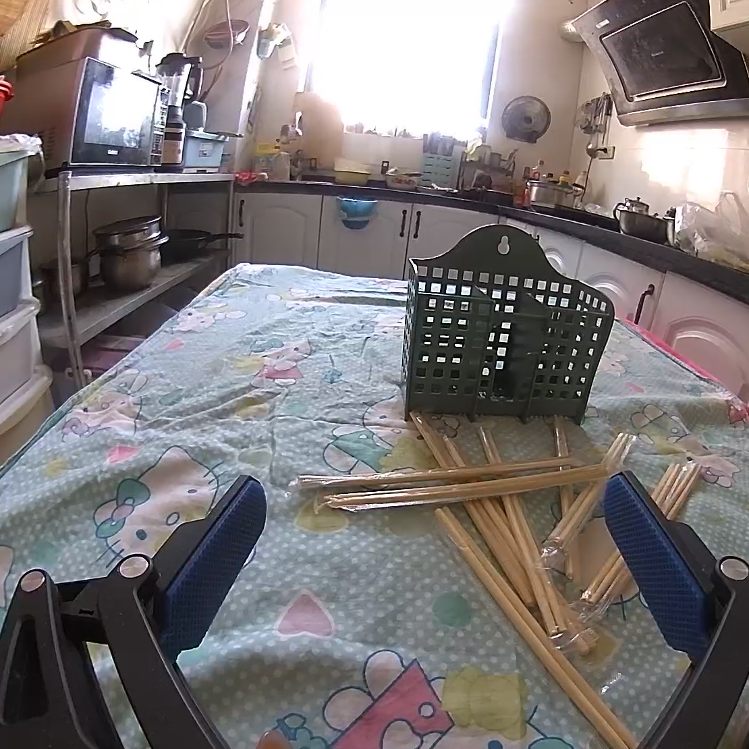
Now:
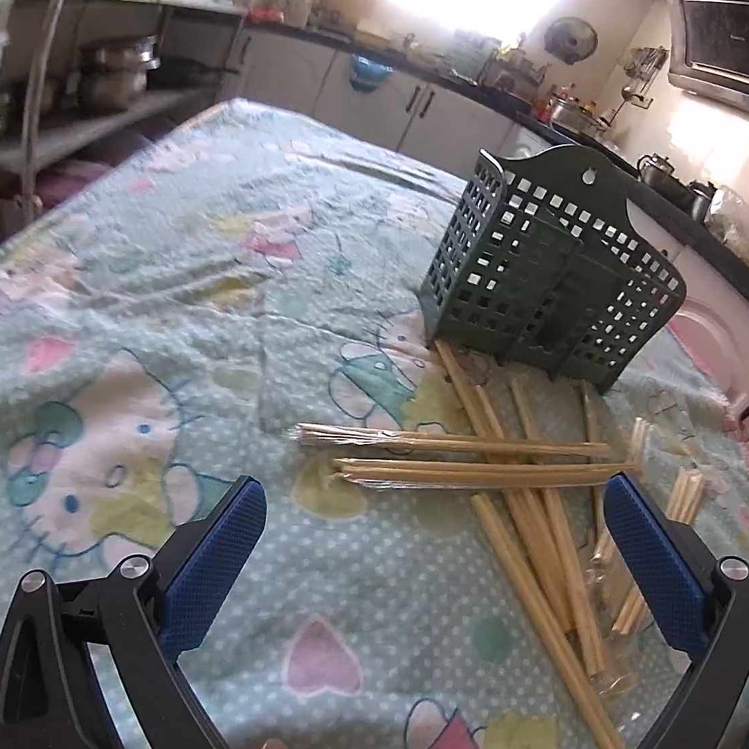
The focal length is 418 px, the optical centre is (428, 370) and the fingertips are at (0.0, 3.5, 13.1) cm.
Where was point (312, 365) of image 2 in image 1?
[310, 444]
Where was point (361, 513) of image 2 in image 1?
[343, 527]
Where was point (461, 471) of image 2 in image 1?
[425, 492]
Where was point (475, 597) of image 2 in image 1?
[436, 578]
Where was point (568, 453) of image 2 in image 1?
[532, 468]
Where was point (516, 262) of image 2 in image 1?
[452, 335]
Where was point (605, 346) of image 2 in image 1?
[561, 379]
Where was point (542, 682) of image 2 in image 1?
[504, 644]
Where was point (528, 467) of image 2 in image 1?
[487, 482]
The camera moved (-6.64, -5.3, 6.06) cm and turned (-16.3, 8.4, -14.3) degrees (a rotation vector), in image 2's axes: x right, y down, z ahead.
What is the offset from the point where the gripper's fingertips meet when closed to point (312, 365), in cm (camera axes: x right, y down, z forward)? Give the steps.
Match in image 1: (310, 444)
Lens distortion: small
Without the rotation = (310, 444) rotated by (16.3, -8.4, 14.3) degrees = (240, 285)
Parallax in y = 285 - 365 = -80 px
Pixels from centre = 285 - 370 = -85 px
Depth = (focal length · move down - pixels from centre · move ahead) / parallax = (418 · (-5.3) - (-85) · 6.06) / (-80) = (-2215.4 - (-515.1)) / (-80) = -1700.3 / (-80) = 21.3 cm
Right of the camera = (x - centre x) · depth / focal length = (312 - 428) · 21.3 / 418 = -5.9 cm
Down from the camera = (y - centre y) · depth / focal length = (365 - 370) · 21.3 / 418 = -0.3 cm
Offset = (right, down, depth) - fingertips = (-5.9, -0.3, 21.3) - (0.0, 3.5, 13.1) = (-5.9, -3.8, 8.2) cm
Between the fingers? no
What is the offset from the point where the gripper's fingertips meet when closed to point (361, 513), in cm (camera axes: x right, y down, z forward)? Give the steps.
Match in image 1: (343, 527)
Lens distortion: small
Without the rotation = (343, 527) rotated by (16.3, -8.4, 14.3) degrees = (262, 374)
Parallax in y = 374 - 513 = -139 px
Pixels from centre = 374 - 370 = 4 px
Depth = (focal length · move down - pixels from centre · move ahead) / parallax = (418 · (-5.3) - 4 · 6.06) / (-139) = (-2215.4 - 24.24) / (-139) = -2239.64 / (-139) = 16.1 cm
Right of the camera ≈ -2.7 cm
Down from the camera ≈ 5.8 cm
Offset = (right, down, depth) - fingertips = (-2.7, 5.8, 16.1) - (0.0, 3.5, 13.1) = (-2.7, 2.3, 3.0) cm
Between the fingers? no
